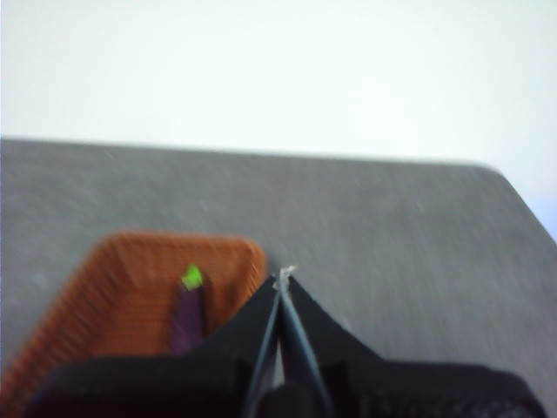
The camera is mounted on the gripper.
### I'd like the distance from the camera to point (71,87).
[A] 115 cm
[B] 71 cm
B

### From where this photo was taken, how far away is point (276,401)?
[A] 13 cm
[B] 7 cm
B

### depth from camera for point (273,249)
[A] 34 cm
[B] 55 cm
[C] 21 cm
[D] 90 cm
B

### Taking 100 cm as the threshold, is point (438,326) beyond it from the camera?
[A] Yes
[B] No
B

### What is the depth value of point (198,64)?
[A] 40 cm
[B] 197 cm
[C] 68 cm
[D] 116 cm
C

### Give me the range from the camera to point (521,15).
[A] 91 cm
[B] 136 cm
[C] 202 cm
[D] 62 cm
D

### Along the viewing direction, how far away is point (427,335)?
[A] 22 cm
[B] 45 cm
B

